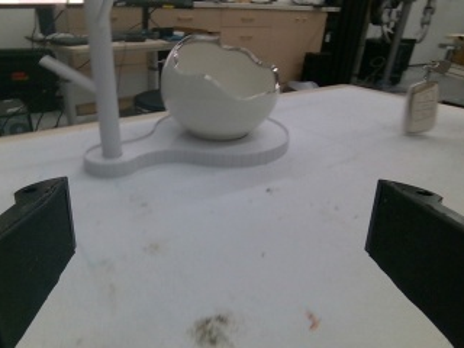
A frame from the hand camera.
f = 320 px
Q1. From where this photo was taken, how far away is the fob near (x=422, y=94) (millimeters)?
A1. Around 420 millimeters

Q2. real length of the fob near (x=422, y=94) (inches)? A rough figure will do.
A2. Around 3 inches

